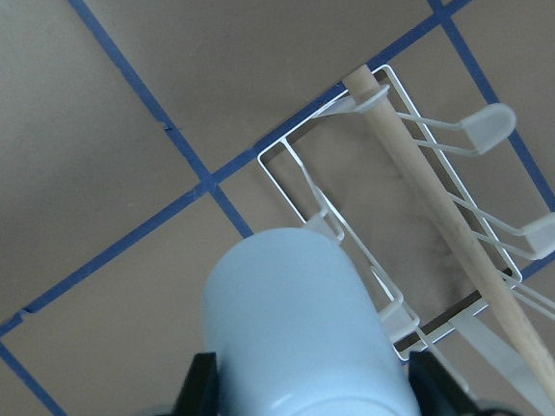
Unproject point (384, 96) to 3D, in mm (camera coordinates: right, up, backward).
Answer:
(49, 51, -206)

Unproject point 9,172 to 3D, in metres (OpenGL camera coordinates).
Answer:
(-0.223, 0.029, -0.371)

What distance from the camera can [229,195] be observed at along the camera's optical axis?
0.38 metres

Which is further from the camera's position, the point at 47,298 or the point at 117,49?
the point at 47,298

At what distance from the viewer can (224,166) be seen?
37.8 centimetres

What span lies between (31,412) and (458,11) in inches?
20.24

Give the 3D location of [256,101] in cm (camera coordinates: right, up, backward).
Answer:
(-1.7, 8.8, -37.1)

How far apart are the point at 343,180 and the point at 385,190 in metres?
0.04

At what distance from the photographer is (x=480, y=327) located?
0.40m

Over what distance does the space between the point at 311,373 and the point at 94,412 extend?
372 mm

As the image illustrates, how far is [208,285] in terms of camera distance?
0.584 feet

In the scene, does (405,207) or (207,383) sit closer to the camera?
(207,383)

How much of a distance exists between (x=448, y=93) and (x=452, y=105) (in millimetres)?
10

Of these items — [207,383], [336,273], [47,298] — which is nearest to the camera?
[207,383]

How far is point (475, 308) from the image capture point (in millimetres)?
406

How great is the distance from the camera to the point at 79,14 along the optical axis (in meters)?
0.35

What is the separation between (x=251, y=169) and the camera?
0.38 meters

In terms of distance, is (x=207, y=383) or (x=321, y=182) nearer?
(x=207, y=383)

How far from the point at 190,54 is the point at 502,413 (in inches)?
13.14

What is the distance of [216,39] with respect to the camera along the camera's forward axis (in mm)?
362

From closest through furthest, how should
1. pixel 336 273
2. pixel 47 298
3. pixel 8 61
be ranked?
pixel 336 273
pixel 8 61
pixel 47 298

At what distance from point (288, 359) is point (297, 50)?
297mm

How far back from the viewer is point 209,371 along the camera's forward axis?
13.9 centimetres
